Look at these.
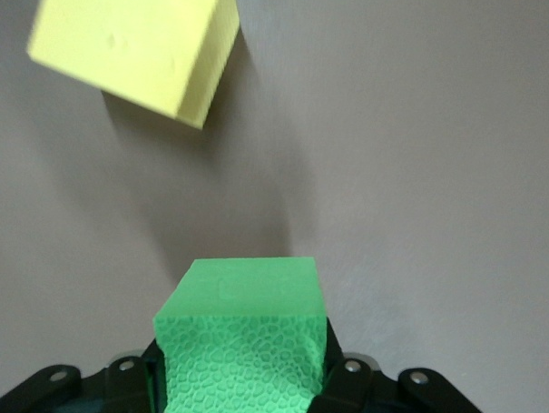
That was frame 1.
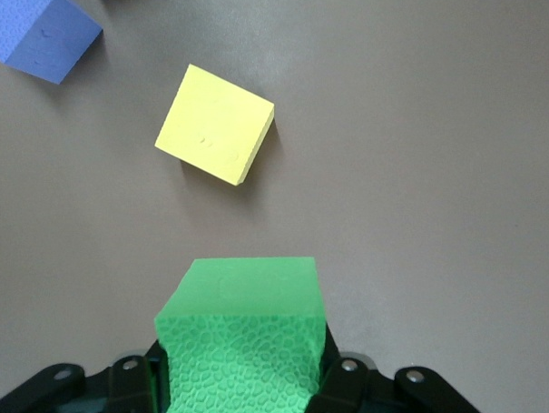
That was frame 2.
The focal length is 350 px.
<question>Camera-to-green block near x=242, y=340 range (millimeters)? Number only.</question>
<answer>117</answer>
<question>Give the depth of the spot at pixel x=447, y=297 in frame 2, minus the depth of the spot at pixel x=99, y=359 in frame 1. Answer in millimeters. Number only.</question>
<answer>92</answer>
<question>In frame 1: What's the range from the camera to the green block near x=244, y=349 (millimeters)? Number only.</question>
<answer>117</answer>
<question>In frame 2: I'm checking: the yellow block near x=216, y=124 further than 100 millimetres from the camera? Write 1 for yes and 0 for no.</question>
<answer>1</answer>
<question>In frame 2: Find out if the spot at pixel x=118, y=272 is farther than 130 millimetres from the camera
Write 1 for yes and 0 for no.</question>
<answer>1</answer>
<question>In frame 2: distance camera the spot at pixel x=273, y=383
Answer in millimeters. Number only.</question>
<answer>118</answer>
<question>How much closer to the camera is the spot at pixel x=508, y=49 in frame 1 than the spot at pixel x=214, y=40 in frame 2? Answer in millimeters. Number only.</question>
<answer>92</answer>
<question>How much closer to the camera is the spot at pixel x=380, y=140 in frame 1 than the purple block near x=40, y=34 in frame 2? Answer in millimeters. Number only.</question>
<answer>39</answer>
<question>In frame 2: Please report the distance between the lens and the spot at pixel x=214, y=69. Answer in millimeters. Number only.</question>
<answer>291</answer>
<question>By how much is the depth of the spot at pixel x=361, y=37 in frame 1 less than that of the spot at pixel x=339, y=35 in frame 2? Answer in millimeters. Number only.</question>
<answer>93</answer>
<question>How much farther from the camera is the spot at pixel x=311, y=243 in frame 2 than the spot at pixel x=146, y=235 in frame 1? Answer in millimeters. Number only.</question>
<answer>99</answer>
